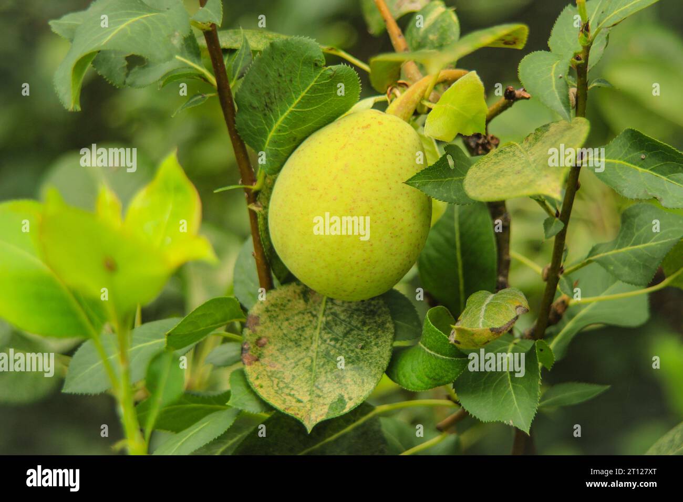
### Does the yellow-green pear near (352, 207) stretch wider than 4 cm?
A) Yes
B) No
A

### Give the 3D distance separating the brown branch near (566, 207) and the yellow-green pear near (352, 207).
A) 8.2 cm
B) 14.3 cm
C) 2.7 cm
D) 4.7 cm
A

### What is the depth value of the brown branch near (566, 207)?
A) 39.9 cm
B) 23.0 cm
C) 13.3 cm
A

